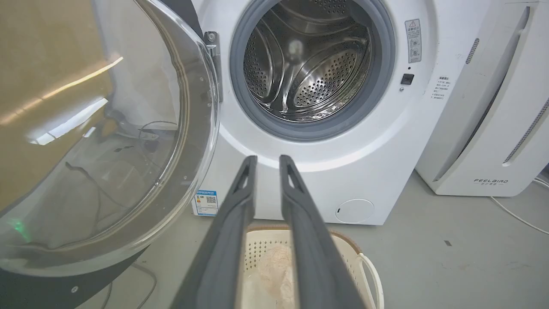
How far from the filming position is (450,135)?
76.0 centimetres

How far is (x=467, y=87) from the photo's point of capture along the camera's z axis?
0.68 metres

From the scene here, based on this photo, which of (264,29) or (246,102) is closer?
(246,102)

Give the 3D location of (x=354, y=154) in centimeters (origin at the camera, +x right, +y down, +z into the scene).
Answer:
(20.9, 1.6, 53.6)

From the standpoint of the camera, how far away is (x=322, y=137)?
1.714ft

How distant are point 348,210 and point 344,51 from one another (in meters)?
0.52

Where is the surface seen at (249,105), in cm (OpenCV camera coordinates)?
(-5.2, -9.8, 48.8)

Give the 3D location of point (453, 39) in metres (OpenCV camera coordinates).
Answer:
(0.341, -0.204, 0.378)

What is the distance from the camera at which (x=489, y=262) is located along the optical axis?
59.6cm

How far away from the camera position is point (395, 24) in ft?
1.27

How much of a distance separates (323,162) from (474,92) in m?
0.58

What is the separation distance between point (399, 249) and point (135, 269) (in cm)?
76.1

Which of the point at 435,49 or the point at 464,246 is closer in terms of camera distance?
the point at 435,49

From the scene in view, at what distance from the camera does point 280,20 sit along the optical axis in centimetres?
69.2

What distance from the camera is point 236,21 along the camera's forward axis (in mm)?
400

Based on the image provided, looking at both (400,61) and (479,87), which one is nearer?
(400,61)

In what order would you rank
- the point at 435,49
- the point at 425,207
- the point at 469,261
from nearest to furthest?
the point at 435,49 → the point at 469,261 → the point at 425,207

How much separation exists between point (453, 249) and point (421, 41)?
64.5 centimetres

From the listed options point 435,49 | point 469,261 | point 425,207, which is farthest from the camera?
point 425,207

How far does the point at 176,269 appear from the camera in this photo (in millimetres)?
557

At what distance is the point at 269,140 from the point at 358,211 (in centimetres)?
35.7

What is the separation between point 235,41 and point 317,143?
0.29 meters

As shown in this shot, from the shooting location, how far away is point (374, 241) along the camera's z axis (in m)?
0.65
